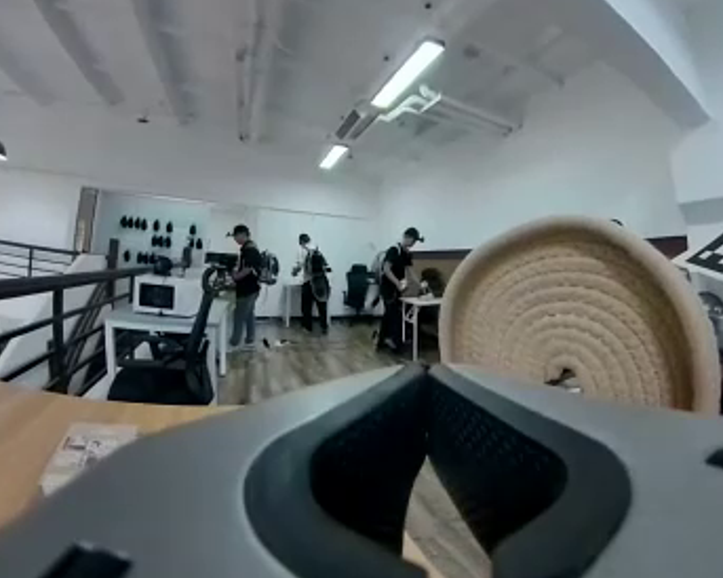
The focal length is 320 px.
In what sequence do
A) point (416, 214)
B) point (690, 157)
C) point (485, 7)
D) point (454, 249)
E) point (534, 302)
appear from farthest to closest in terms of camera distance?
point (416, 214) → point (454, 249) → point (485, 7) → point (690, 157) → point (534, 302)

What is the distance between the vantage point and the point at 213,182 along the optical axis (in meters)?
5.589

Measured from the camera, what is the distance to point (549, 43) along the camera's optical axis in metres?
1.859

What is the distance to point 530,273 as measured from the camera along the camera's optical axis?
0.146 m

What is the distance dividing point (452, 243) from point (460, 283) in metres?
4.291

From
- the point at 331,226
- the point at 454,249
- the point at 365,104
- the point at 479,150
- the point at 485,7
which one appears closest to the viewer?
the point at 485,7

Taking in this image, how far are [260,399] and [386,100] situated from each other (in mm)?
3012

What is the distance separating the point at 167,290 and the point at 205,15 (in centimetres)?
276.6

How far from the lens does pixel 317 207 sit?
234.38 inches

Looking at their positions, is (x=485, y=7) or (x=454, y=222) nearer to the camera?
(x=485, y=7)

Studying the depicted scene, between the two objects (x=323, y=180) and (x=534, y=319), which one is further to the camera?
(x=323, y=180)

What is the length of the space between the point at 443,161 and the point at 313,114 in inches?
82.65

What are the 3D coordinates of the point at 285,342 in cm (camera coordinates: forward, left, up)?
(471.0, 108.9, -78.5)

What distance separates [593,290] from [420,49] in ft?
8.272

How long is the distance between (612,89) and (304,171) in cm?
519.5

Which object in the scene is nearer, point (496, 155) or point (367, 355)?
point (496, 155)

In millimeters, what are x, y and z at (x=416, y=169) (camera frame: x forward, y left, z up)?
(4923, -881, 1954)

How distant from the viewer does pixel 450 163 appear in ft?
13.421

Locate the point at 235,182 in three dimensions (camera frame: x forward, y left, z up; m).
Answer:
(5.636, 2.414, 1.887)

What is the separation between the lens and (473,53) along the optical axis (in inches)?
75.65

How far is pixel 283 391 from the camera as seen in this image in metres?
3.046

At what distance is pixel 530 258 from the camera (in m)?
0.144

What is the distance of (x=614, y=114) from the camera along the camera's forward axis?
1.853m
